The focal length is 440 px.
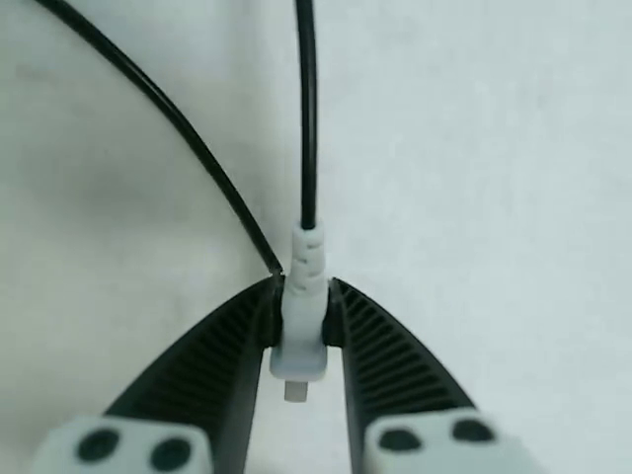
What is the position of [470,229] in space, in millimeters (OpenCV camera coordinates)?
(42, -2, 130)

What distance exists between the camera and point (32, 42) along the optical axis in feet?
0.356

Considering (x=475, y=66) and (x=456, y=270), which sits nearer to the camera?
(x=475, y=66)

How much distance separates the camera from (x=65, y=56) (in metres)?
0.110

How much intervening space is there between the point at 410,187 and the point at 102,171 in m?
0.086

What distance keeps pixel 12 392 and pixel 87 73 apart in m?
0.137

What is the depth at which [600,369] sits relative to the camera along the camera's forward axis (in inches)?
6.15

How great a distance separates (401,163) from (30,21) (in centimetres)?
9.8

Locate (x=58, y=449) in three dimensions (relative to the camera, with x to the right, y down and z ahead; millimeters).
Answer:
(-42, 33, 69)

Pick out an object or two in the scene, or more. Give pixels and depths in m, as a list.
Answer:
- white desk (513, 149): 0.117 m

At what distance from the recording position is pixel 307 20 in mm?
94

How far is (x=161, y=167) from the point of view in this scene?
12.4cm

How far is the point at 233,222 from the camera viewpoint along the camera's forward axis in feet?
0.433

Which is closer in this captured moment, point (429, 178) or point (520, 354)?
point (429, 178)

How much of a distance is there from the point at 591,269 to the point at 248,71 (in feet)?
0.374

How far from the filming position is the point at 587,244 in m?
0.131

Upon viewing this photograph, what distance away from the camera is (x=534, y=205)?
125 mm
